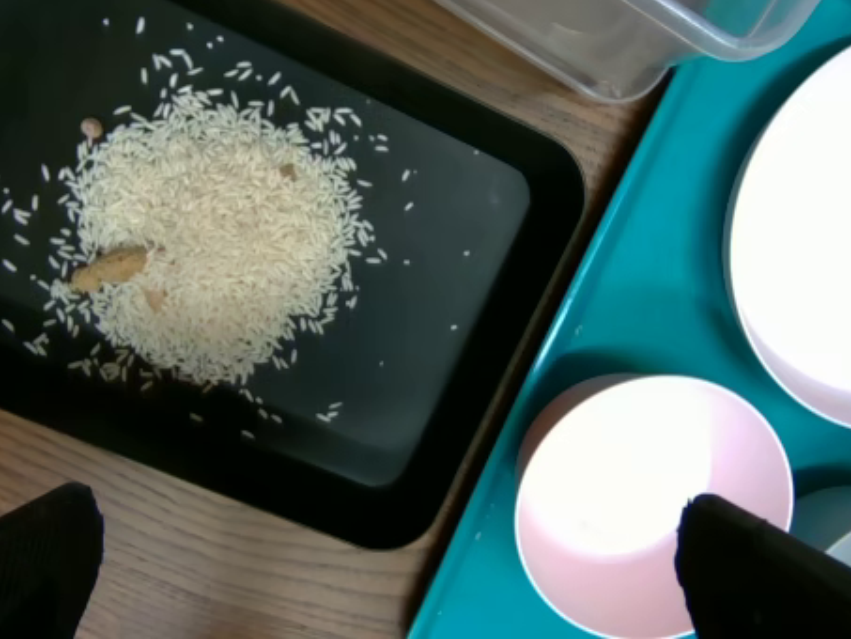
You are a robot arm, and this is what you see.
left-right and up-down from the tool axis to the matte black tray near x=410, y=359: Right by 0.9 cm / down by 7.8 cm.
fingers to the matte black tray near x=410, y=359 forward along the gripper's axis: 17.5 cm.
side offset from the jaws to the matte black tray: Right by 0.9 cm.
